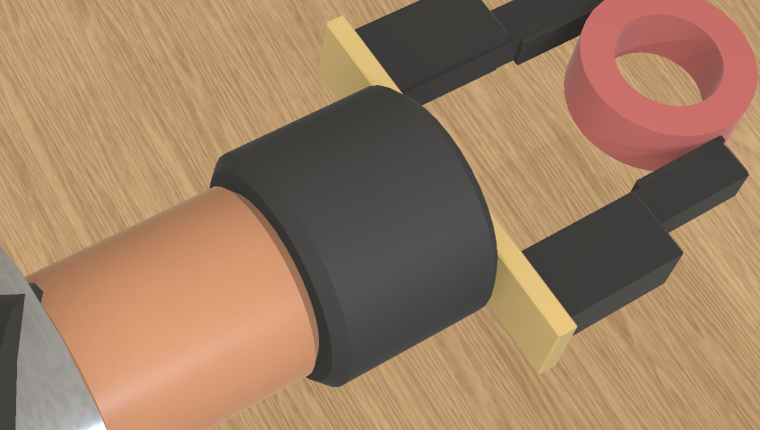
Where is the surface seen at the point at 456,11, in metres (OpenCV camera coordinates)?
(0.022, -0.058, 0.435)

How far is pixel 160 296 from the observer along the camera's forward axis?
35.8 cm

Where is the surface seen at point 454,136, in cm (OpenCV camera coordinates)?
(7.9, -8.3, 163.1)

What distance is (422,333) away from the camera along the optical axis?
392 mm

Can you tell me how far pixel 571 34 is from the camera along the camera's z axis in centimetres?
45.1

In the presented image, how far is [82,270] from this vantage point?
14.27 inches

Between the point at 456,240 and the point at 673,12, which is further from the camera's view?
the point at 673,12

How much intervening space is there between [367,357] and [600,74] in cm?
11.0

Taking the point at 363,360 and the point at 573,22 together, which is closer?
the point at 363,360

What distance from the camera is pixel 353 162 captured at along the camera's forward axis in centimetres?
37.6

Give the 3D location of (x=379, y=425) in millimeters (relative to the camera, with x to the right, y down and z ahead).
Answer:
(0, 202, 1479)

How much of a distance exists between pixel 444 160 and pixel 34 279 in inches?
4.06

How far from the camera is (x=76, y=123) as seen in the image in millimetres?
1634

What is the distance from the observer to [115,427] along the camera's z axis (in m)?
0.353

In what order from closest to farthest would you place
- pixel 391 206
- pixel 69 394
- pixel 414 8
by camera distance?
pixel 69 394 → pixel 391 206 → pixel 414 8

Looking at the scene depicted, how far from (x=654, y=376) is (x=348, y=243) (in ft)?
3.874

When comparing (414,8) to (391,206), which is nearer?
(391,206)

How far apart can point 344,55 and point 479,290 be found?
0.255 ft

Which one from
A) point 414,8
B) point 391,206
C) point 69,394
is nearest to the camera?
point 69,394

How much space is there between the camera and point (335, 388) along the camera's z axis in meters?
1.497

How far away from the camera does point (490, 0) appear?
5.624 feet

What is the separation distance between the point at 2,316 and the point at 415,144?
11.3 centimetres

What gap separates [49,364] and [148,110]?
1330 mm
